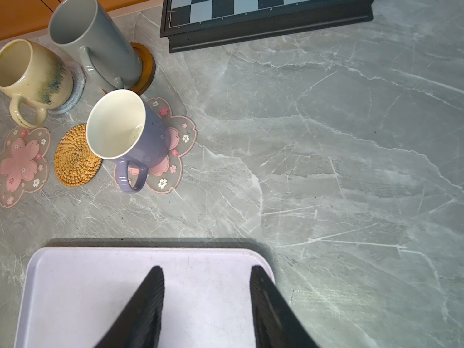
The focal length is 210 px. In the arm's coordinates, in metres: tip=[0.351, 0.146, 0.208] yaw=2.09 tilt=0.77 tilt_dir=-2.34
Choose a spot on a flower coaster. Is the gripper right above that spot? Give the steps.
Flower coaster: pixel (164, 175)
Going straight down, the gripper lands at: (247, 241)
Gap right in the picture ≈ -0.122 m
Gap up in the picture ≈ 0.086 m
Picture right, in the arm's axes = (cos(yaw), sin(yaw)) = (cos(2.09), sin(2.09)) = (-0.496, 0.868)
Picture up, in the arm's axes = (-sin(yaw), cos(yaw)) = (-0.868, -0.496)
Move = gap right × picture right + gap up × picture up = -0.122 × (-0.496, 0.868) + 0.086 × (-0.868, -0.496) = (-0.014, -0.149) m
Goal = tip + move = (0.351, 0.146) + (-0.014, -0.149) = (0.337, -0.003) m
Length of the move = √((-0.014)² + (-0.149)²) = 0.150 m
Lined up (within 0.02 m)? 0.150 ≥ 0.02, so no
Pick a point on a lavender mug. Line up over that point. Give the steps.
Lavender mug: pixel (127, 135)
Going straight down, the gripper lands at: (247, 241)
Gap right in the picture ≈ -0.180 m
Gap up in the picture ≈ 0.144 m
Picture right, in the arm's axes = (cos(yaw), sin(yaw)) = (cos(2.09), sin(2.09)) = (-0.496, 0.868)
Picture up, in the arm's axes = (-sin(yaw), cos(yaw)) = (-0.868, -0.496)
Move = gap right × picture right + gap up × picture up = -0.180 × (-0.496, 0.868) + 0.144 × (-0.868, -0.496) = (-0.036, -0.228) m
Goal = tip + move = (0.351, 0.146) + (-0.036, -0.228) = (0.315, -0.082) m
Length of the move = √((-0.036)² + (-0.228)²) = 0.231 m
Lined up to begin with (within 0.02 m)? 0.231 ≥ 0.02, so no
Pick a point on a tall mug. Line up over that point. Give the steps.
Tall mug: pixel (112, 57)
Going straight down, the gripper lands at: (247, 241)
Gap right in the picture ≈ -0.180 m
Gap up in the picture ≈ 0.240 m
Picture right, in the arm's axes = (cos(yaw), sin(yaw)) = (cos(2.09), sin(2.09)) = (-0.496, 0.868)
Picture up, in the arm's axes = (-sin(yaw), cos(yaw)) = (-0.868, -0.496)
Move = gap right × picture right + gap up × picture up = -0.180 × (-0.496, 0.868) + 0.240 × (-0.868, -0.496) = (-0.119, -0.275) m
Goal = tip + move = (0.351, 0.146) + (-0.119, -0.275) = (0.232, -0.129) m
Length of the move = √((-0.119)² + (-0.275)²) = 0.300 m
Lined up to begin with (within 0.02 m)? 0.300 ≥ 0.02, so no
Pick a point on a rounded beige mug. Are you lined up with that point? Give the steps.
Rounded beige mug: pixel (31, 74)
Going straight down, the gripper lands at: (247, 241)
Gap right in the picture ≈ -0.314 m
Gap up in the picture ≈ 0.226 m
Picture right, in the arm's axes = (cos(yaw), sin(yaw)) = (cos(2.09), sin(2.09)) = (-0.496, 0.868)
Picture up, in the arm's axes = (-sin(yaw), cos(yaw)) = (-0.868, -0.496)
Move = gap right × picture right + gap up × picture up = -0.314 × (-0.496, 0.868) + 0.226 × (-0.868, -0.496) = (-0.040, -0.385) m
Goal = tip + move = (0.351, 0.146) + (-0.040, -0.385) = (0.311, -0.239) m
Length of the move = √((-0.040)² + (-0.385)²) = 0.387 m
Lined up (within 0.02 m)? 0.387 ≥ 0.02, so no
